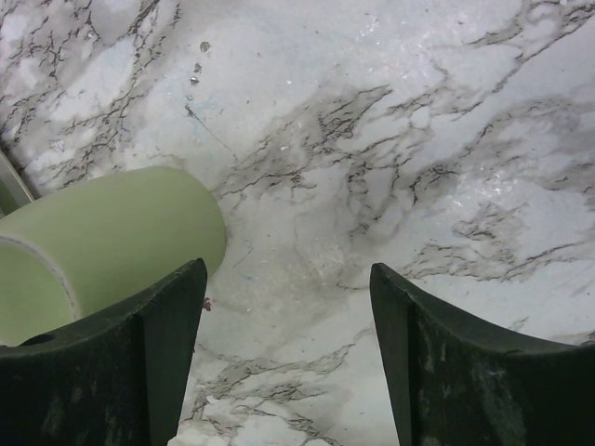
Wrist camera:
### Give me the fingertip distance to the light green mug at (98,241). In cm, please.
My estimate: 7.6 cm.

